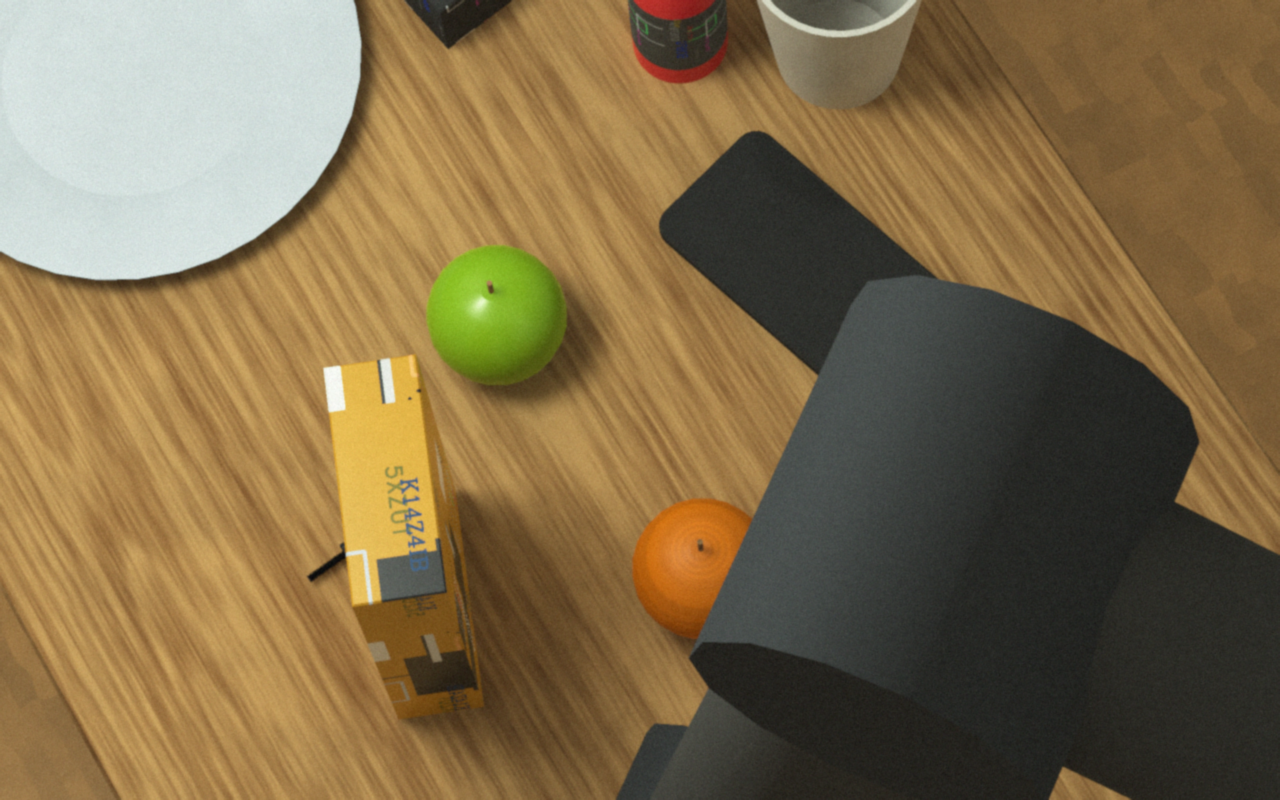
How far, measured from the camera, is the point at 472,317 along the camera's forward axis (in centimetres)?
166.5

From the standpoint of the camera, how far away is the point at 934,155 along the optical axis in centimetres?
174.3

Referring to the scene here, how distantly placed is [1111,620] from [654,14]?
0.829 m

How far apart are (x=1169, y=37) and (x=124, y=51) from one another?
1056mm

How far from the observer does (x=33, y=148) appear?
176.2cm

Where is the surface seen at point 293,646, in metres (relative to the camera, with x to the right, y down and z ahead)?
(-0.156, 0.111, 1.676)

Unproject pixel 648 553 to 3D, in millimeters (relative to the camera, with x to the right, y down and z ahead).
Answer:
(4, 67, 1632)

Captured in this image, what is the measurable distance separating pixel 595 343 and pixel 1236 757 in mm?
822

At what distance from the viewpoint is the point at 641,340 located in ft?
5.638

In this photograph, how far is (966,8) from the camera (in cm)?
264.3

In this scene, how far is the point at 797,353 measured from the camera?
5.595 ft

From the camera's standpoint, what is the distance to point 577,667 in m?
1.666

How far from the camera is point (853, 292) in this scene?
67.43 inches

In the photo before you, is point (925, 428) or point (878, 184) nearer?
point (925, 428)

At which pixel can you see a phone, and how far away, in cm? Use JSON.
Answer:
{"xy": [781, 244], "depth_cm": 172.3}

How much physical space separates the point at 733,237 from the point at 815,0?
12.8 centimetres

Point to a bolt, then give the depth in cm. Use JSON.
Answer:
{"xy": [328, 564], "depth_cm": 168.2}

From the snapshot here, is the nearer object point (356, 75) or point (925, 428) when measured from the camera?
point (925, 428)

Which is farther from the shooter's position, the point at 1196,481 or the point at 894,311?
the point at 1196,481
